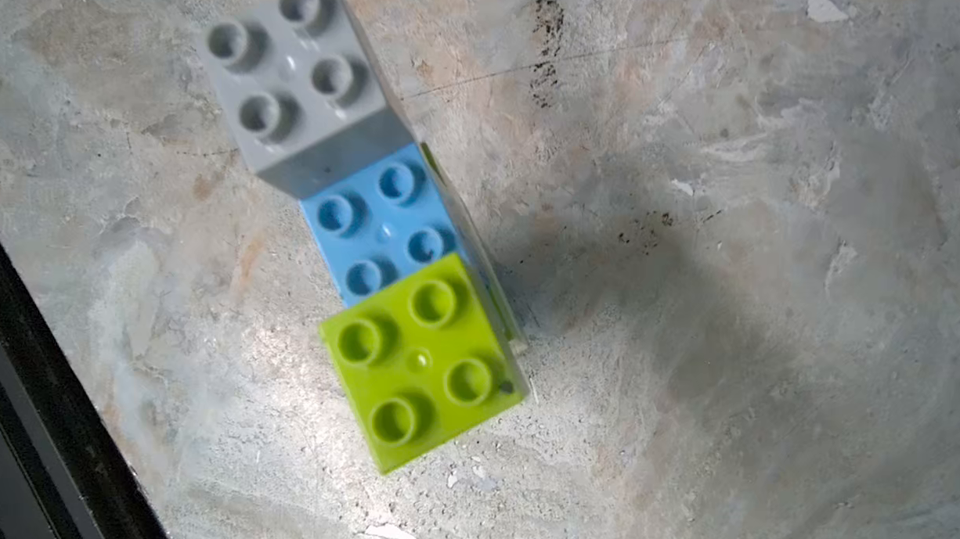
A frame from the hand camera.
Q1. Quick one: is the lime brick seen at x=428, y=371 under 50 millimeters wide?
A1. yes

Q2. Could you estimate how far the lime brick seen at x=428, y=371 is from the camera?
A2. 4.2 inches

